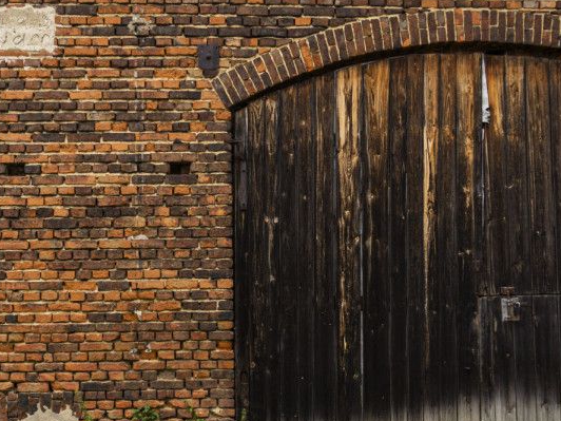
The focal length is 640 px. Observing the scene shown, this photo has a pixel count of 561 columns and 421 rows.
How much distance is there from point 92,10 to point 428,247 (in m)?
3.28

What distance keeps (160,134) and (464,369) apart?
3.07 meters

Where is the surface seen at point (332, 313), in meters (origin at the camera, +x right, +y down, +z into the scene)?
(0.40, 0.84, 5.24)

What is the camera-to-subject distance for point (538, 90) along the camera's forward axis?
577cm

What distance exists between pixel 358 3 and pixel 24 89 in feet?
8.94

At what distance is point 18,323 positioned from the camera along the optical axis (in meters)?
4.65

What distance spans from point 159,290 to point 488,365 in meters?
2.71

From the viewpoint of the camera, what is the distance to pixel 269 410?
507 centimetres

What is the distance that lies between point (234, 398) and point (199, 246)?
1.23 meters

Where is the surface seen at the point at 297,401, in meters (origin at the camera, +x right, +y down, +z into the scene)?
(0.13, 1.53, 5.12)

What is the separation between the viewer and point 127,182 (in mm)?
4956

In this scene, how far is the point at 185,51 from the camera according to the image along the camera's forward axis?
16.9 feet

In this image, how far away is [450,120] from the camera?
18.4ft

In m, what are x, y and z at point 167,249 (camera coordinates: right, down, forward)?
(-0.89, 0.31, 4.95)

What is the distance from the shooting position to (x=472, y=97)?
18.6 feet

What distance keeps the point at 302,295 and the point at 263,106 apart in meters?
1.56

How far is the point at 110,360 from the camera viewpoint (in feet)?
15.6

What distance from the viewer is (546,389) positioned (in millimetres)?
5512
